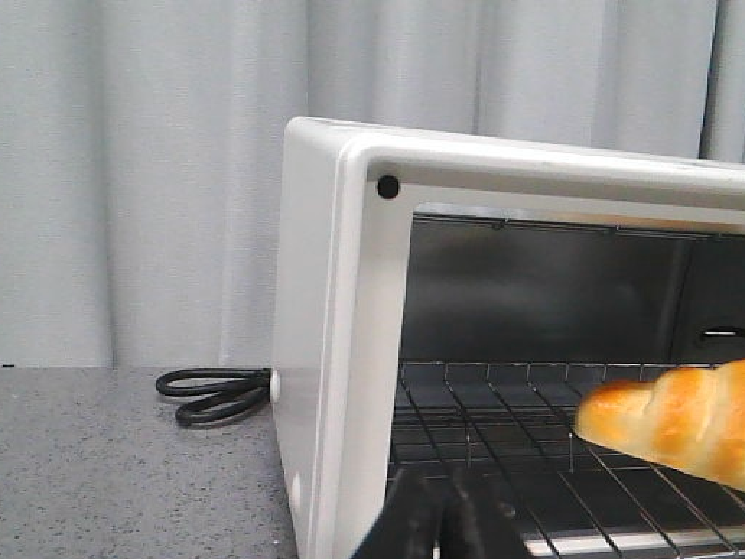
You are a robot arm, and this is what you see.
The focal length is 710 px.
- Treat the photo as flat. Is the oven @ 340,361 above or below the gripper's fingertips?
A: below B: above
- B
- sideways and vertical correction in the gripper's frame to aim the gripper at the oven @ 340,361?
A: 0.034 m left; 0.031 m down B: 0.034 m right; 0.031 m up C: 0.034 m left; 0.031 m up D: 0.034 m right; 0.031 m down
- A
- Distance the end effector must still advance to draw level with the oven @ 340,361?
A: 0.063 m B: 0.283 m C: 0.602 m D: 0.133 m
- D
